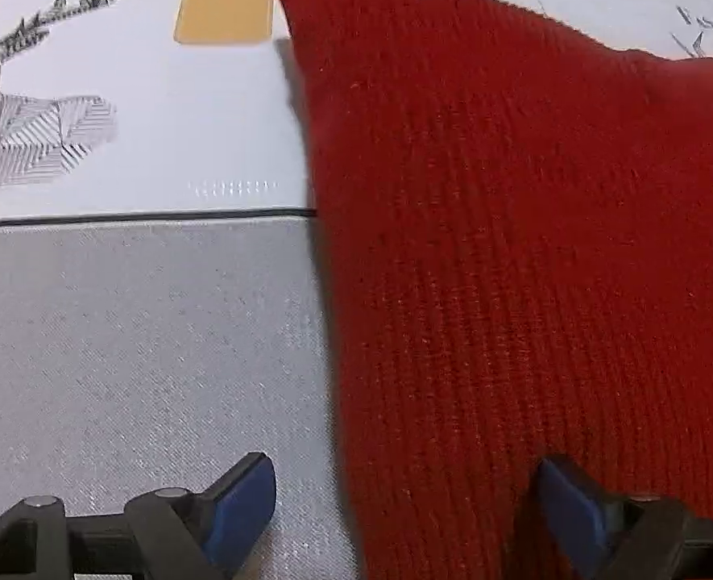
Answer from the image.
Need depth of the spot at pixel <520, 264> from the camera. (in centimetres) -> 18.0 cm
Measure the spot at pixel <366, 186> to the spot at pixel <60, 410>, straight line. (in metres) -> 0.151 m
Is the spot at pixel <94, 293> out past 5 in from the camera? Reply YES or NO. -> YES
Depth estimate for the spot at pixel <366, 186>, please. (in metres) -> 0.202 m
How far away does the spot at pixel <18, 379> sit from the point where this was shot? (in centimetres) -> 22.3 cm
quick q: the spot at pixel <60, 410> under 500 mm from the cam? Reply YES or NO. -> YES
